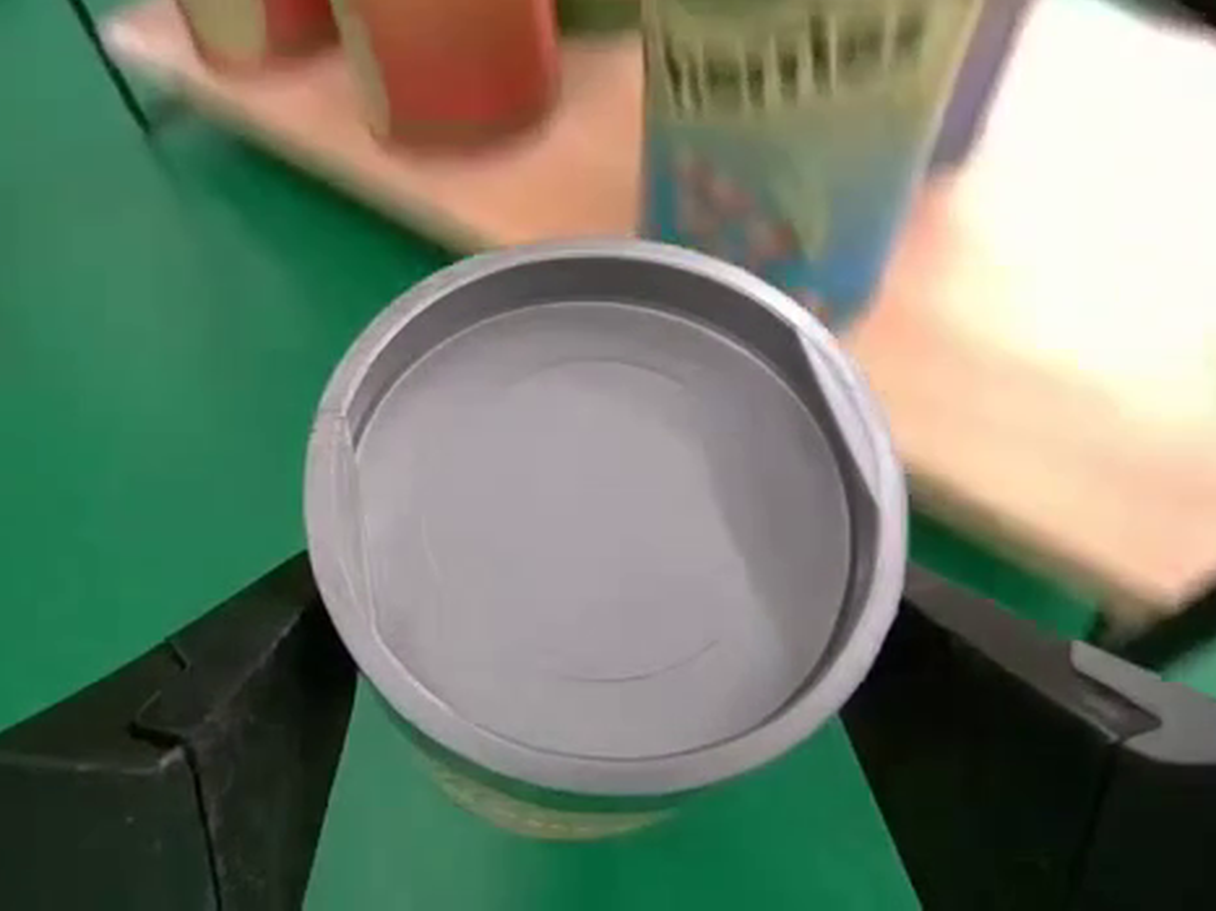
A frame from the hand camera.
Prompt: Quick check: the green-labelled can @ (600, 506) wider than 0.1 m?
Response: No.

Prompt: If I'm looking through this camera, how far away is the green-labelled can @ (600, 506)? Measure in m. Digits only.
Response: 0.094

